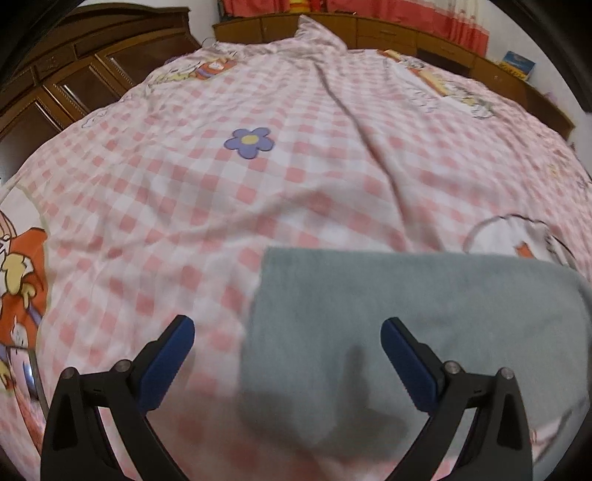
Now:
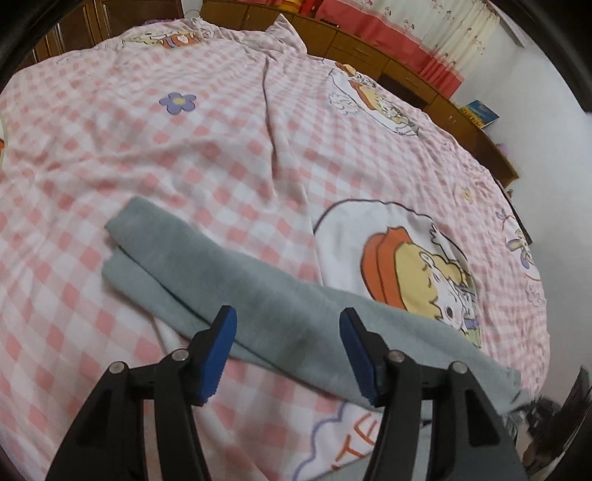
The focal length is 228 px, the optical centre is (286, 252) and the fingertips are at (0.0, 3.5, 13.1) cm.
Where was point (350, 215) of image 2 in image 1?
[483, 247]
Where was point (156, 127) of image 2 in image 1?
[233, 180]
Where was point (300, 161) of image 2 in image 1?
[421, 189]
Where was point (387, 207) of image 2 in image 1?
[508, 223]
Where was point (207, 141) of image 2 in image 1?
[311, 191]
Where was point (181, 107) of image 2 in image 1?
[256, 148]
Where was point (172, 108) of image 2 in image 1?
[245, 151]
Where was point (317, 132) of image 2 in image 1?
[420, 144]
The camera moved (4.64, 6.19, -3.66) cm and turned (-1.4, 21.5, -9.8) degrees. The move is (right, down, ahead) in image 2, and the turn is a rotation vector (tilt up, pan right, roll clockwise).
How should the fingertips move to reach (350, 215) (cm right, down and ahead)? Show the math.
Same point in image 1: (483, 247)
Lens distortion: too large to triangulate
Depth by eye ≈ 25.8 cm
Right of the camera ≈ 7.6 cm
Down from the camera ≈ -4.3 cm
From the fingertips = (right, down, depth) - fingertips = (7.6, -4.3, 25.8) - (0.0, 3.5, 13.1) = (7.6, -7.8, 12.7) cm
Between the fingers? no
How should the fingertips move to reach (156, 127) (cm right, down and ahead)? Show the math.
Same point in image 1: (233, 180)
Lens distortion: too large to triangulate
Depth by eye ≈ 19.8 cm
Right of the camera ≈ -14.7 cm
Down from the camera ≈ -14.3 cm
From the fingertips = (right, down, depth) - fingertips = (-14.7, -14.3, 19.8) - (0.0, 3.5, 13.1) = (-14.7, -17.8, 6.7) cm
Between the fingers? no
